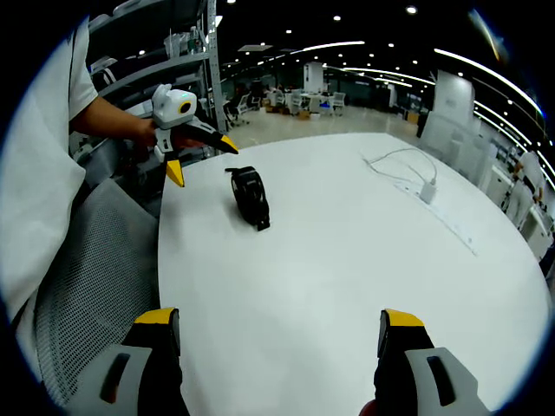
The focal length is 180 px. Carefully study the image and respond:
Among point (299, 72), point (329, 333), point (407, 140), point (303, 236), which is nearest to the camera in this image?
point (329, 333)

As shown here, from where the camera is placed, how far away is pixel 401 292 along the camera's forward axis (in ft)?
0.672

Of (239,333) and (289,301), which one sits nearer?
(239,333)

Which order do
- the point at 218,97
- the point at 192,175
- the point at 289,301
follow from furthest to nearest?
the point at 218,97, the point at 192,175, the point at 289,301

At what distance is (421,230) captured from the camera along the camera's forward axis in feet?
0.944

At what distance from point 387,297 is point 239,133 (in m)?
3.453

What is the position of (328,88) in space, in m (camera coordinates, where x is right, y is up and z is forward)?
(1.453, 3.987, 4.395)

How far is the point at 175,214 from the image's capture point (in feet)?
1.209

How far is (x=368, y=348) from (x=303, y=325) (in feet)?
0.281

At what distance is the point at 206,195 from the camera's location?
1.353 feet

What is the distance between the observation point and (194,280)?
23.3 centimetres

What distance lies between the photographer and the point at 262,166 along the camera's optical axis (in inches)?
18.64

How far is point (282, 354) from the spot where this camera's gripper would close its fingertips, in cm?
9.4

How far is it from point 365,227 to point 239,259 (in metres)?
0.219

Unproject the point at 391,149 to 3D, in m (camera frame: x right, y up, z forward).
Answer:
(0.449, 0.285, 0.604)

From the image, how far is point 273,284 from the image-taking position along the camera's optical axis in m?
0.231

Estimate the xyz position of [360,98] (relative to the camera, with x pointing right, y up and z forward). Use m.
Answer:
(2.449, 3.734, 4.328)

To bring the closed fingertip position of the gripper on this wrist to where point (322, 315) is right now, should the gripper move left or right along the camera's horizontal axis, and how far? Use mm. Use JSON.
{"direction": "right", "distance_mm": 47}

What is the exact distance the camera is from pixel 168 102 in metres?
0.223

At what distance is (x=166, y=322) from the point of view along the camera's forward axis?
2.94 inches

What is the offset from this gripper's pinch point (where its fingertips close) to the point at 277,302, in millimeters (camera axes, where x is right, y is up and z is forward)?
(-8, -41, 86)

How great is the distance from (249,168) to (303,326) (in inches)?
10.43

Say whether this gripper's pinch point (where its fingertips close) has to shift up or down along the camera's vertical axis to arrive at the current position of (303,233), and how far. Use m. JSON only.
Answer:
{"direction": "up", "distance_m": 0.040}

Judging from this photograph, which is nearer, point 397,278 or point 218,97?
point 397,278

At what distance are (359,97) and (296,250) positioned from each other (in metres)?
6.045

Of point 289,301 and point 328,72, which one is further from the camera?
point 328,72

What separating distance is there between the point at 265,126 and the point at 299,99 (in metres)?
1.278
